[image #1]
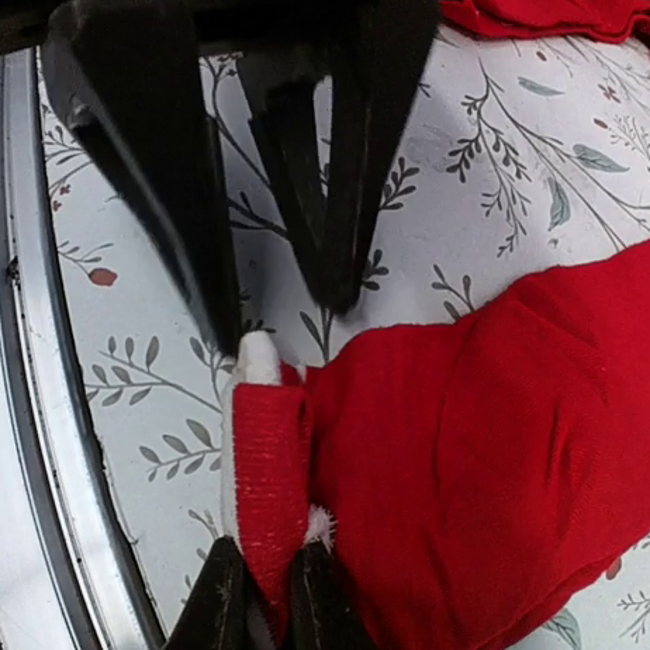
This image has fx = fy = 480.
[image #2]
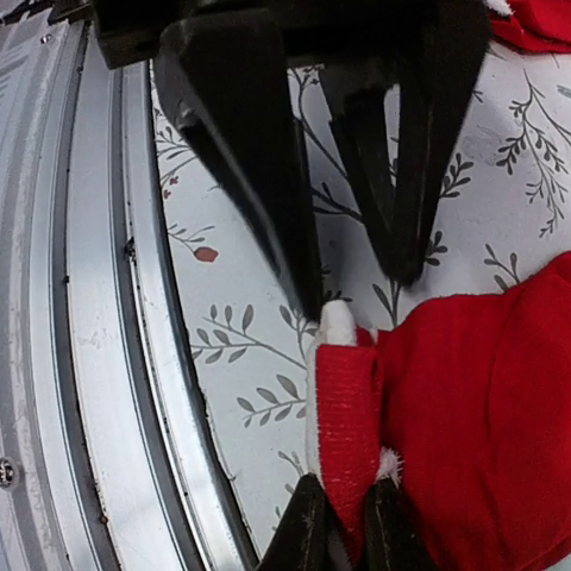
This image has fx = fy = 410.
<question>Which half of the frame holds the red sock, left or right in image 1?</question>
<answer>right</answer>
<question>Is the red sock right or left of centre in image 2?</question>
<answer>right</answer>
